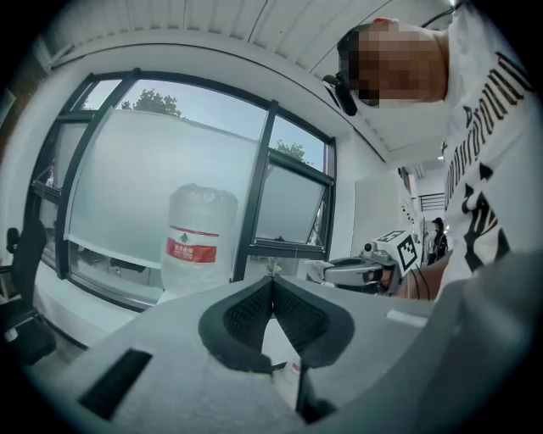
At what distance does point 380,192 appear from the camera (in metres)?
0.92

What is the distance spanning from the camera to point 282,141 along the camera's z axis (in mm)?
1281

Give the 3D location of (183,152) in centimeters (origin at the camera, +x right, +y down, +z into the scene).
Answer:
(-70.7, -50.4, 85.0)

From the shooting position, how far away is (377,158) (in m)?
1.67

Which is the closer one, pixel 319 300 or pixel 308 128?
pixel 319 300

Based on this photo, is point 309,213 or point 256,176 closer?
point 256,176

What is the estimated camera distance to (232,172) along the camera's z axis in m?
1.01

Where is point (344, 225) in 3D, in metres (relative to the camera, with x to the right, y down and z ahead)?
(0.741, 0.105, 1.214)

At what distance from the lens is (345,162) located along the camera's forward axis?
134.3 cm

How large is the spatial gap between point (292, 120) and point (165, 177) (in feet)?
4.74

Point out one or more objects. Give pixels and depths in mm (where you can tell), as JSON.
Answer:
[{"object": "bottle", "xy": [199, 233], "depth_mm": 377}, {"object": "window", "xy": [162, 170]}]

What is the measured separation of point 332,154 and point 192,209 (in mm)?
1723

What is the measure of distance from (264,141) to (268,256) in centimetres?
100.3

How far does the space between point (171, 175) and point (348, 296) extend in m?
1.16

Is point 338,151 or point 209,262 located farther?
point 338,151

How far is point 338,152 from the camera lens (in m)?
1.45

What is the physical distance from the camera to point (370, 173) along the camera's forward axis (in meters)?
1.41

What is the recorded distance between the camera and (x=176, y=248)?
1.155ft
